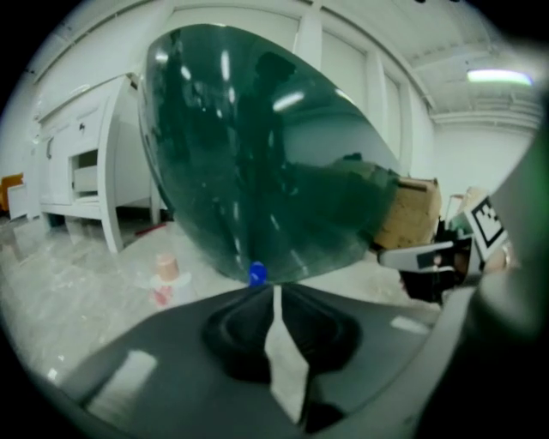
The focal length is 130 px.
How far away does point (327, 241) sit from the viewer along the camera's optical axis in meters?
0.381

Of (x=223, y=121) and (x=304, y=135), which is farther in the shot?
(x=304, y=135)

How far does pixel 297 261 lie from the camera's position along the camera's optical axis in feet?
1.229

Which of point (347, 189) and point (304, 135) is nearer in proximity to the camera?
point (304, 135)

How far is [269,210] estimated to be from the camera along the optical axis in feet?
0.859

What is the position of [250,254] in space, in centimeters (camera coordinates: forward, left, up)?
(30.5, 6.0, -8.6)

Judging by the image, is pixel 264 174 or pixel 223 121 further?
pixel 264 174

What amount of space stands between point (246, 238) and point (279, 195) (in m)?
0.119

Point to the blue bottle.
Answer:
[256,274]

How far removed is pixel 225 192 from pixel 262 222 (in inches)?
3.78

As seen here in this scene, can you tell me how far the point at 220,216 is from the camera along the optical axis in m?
0.253

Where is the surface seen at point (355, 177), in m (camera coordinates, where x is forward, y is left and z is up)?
(0.307, -0.215, 0.111)

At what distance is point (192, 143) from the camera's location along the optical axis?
17.3 cm

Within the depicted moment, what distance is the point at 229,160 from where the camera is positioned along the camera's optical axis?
19.6 centimetres

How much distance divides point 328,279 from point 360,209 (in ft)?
0.950

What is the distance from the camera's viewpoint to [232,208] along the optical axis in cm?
24.3

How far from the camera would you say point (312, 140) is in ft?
0.723

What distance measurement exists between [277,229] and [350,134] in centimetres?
28.2
